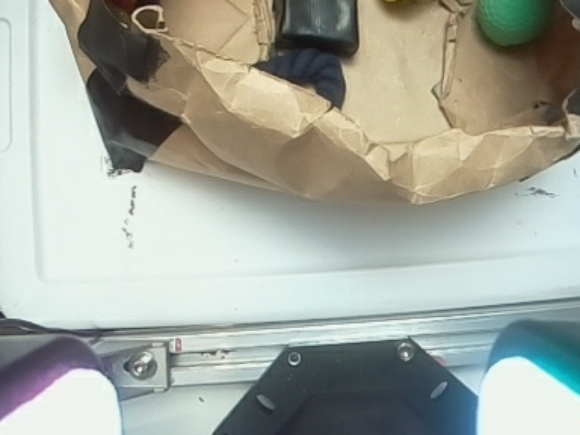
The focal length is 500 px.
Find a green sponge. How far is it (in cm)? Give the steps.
Pixel: (515, 6)
Edges: (478, 7), (552, 7)
Apparent size = 552 − 478 = 74 px
Actual size ≈ 3.9 cm
Distance = focal length × actual size / apparent size = 500 × 3.9 / 74 = 26.4 cm
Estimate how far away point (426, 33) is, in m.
0.300
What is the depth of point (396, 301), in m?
0.290
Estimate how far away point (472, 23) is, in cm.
29.6
